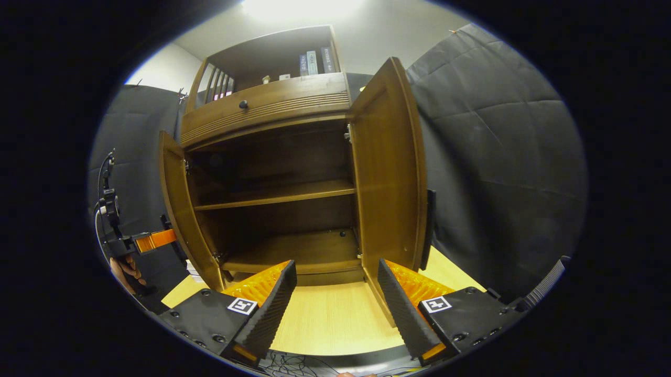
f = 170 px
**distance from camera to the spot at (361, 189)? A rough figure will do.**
39 centimetres

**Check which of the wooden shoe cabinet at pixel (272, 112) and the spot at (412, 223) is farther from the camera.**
The wooden shoe cabinet at pixel (272, 112)

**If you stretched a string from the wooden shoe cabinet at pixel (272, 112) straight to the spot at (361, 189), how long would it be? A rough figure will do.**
32 centimetres

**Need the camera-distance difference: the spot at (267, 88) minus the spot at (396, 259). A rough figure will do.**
13 centimetres

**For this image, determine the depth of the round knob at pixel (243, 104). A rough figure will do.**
34 centimetres

